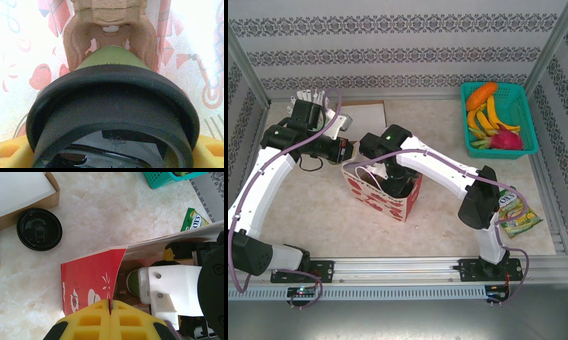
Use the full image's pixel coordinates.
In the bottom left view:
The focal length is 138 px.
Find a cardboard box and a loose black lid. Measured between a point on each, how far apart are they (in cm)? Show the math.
Cardboard box: pixel (24, 193), depth ≈ 29.1 cm
Loose black lid: pixel (39, 229), depth ≈ 30.3 cm
Gap across the image ≈ 8.0 cm
Depth gap = 30.3 − 29.1 = 1.2 cm
Total distance = √(gap across the image² + depth gap²) = √(8.0² + 1.2²) = 8.1 cm
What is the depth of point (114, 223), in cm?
40.9
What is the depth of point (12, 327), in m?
0.27
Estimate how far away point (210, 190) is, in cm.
62.1
